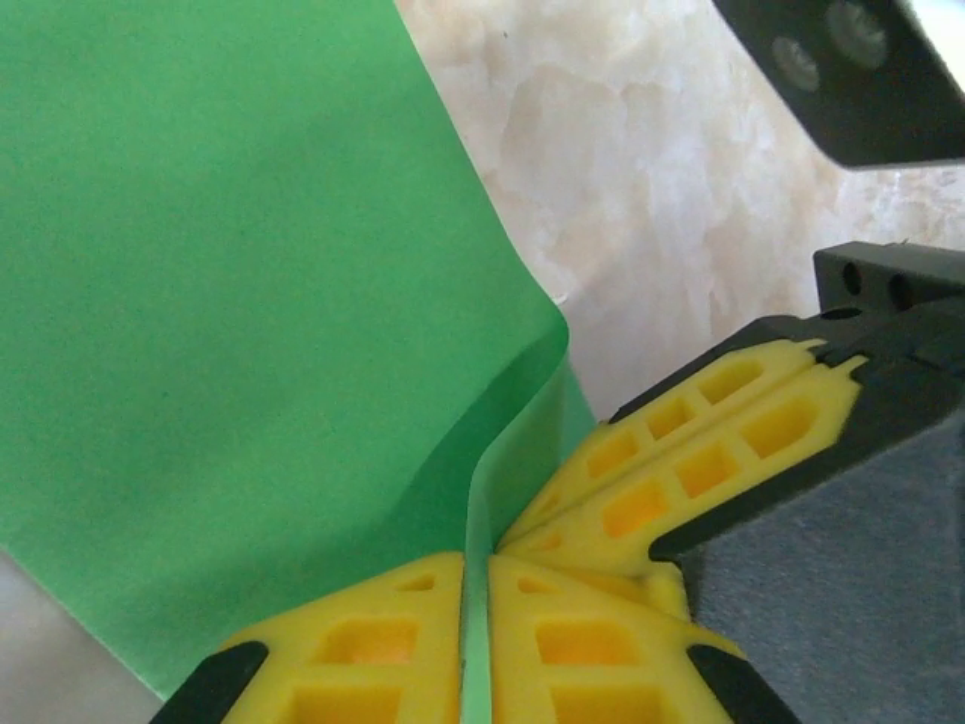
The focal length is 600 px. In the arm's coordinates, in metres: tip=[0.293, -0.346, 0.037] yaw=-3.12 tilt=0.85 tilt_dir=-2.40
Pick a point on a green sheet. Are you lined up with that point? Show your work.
Green sheet: at (276, 323)
Spot straight below the gripper: (406, 558)
Gap right in the picture ≈ -0.025 m
Gap up in the picture ≈ 0.041 m
Picture right, in the arm's axes = (cos(yaw), sin(yaw)) = (cos(-3.12), sin(-3.12)) = (-1.000, -0.022)
Picture up, in the arm's axes = (-sin(yaw), cos(yaw)) = (0.022, -1.000)
Move = gap right * picture right + gap up * picture up = -0.025 * (-1.000, -0.022) + 0.041 * (0.022, -1.000) = (0.026, -0.040) m
Target = tip + move = (0.293, -0.346) + (0.026, -0.040) = (0.319, -0.386) m
Length of the move = sqrt(0.026^2 + (-0.040)^2) = 0.048 m
Lined up (within 0.02 m)? 0.048 >= 0.02, so no
